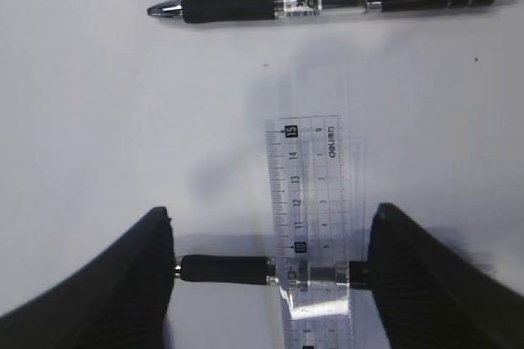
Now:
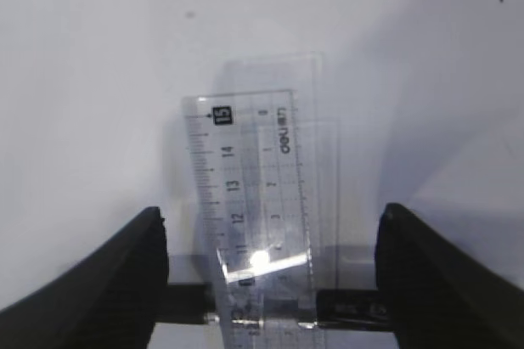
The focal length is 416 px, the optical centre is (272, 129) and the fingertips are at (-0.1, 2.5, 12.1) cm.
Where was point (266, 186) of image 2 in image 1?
[318, 180]
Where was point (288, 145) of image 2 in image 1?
[334, 152]
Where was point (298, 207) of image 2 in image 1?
[339, 195]
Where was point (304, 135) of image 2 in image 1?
[343, 147]
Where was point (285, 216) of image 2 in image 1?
[330, 201]
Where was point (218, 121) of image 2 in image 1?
[288, 135]
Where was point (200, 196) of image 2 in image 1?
[272, 186]
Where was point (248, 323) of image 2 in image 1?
[299, 282]
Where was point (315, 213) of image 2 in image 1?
[348, 203]
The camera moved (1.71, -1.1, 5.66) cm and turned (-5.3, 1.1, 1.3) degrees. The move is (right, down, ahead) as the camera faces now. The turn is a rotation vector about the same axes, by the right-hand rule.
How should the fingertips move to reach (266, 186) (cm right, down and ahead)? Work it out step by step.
Match in image 1: (318, 180)
Lens distortion: small
Without the rotation = (318, 180) rotated by (5.3, -1.1, -1.3) degrees = (310, 140)
Shift in y = 140 - 186 = -46 px
Pixels from centre = 140 - 129 = 11 px
Depth = (focal length · move down - pixels from centre · move ahead) / shift = (416 · (-1.1) - 11 · 5.66) / (-46) = (-457.6 - 62.26) / (-46) = -519.86 / (-46) = 11.3 cm
Right of the camera = (x - centre x) · depth / focal length = (266 - 272) · 11.3 / 416 = -0.2 cm
Down from the camera = (y - centre y) · depth / focal length = (186 - 129) · 11.3 / 416 = 1.5 cm
From the fingertips = (right, down, depth) - fingertips = (-0.2, 1.5, 11.3) - (-0.1, 2.5, 12.1) = (-0.1, -1.0, -0.8) cm
Between the fingers? maybe
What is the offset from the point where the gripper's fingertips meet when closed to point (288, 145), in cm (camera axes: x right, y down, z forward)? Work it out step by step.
Match in image 1: (334, 152)
Lens distortion: small
Without the rotation = (334, 152) rotated by (5.3, -1.1, -1.3) degrees = (326, 112)
Shift in x = 326 - 288 = 38 px
Pixels from centre = 326 - 272 = 54 px
Depth = (focal length · move right - pixels from centre · move ahead) / shift = (416 · 1.71 - 54 · 5.66) / 38 = (711.36 - 305.64) / 38 = 405.72 / 38 = 10.7 cm
Right of the camera = (x - centre x) · depth / focal length = (288 - 272) · 10.7 / 416 = 0.4 cm
Down from the camera = (y - centre y) · depth / focal length = (145 - 129) · 10.7 / 416 = 0.4 cm
From the fingertips = (right, down, depth) - fingertips = (0.4, 0.4, 10.7) - (-0.1, 2.5, 12.1) = (0.5, -2.1, -1.4) cm
Between the fingers? no
